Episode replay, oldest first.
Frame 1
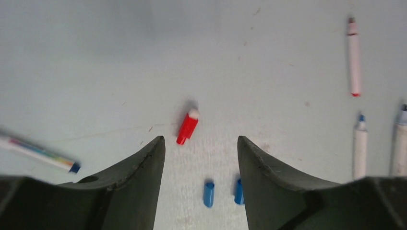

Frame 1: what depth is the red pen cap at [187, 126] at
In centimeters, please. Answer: The camera is 21 cm from the red pen cap at [187, 126].
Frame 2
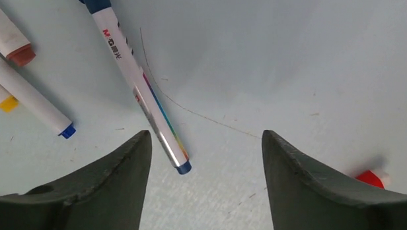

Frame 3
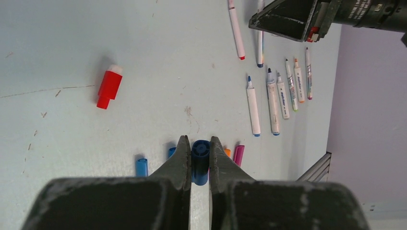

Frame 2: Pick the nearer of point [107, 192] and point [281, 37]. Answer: Point [107, 192] is nearer the lens.
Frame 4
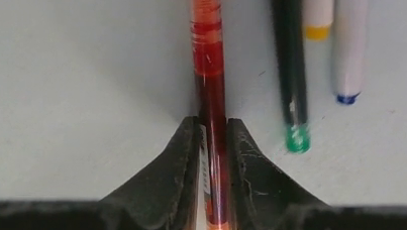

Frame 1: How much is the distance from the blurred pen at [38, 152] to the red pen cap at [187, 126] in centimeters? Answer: About 15 cm, straight-line.
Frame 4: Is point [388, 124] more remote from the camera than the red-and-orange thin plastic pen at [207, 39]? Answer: Yes.
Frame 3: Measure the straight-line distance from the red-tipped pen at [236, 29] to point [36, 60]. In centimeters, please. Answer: The distance is about 23 cm.
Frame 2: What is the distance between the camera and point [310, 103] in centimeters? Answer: About 17 cm from the camera.
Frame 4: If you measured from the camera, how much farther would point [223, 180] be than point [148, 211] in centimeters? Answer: Point [223, 180] is 8 cm farther back.
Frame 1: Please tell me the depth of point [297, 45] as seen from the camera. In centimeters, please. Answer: Its depth is about 21 cm.
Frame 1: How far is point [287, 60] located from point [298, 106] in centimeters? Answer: Approximately 6 cm.
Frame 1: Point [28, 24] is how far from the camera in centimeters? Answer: Approximately 17 cm.
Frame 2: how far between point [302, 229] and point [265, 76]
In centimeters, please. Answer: approx 10 cm
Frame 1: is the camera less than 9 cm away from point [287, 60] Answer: No.
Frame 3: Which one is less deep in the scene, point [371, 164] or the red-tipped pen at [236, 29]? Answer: It looks like the red-tipped pen at [236, 29] is nearer.
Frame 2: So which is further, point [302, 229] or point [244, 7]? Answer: I'd go with point [244, 7].
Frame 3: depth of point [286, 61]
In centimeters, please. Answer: Around 41 cm.
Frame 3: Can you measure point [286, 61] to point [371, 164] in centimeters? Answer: About 55 cm apart.
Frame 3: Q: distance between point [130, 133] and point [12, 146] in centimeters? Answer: About 9 cm.
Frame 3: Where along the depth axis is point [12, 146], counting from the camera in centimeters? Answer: Its depth is about 15 cm.
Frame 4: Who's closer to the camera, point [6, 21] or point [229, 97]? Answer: Point [6, 21], it seems.
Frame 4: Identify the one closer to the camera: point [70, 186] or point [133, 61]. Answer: Point [133, 61] is in front.
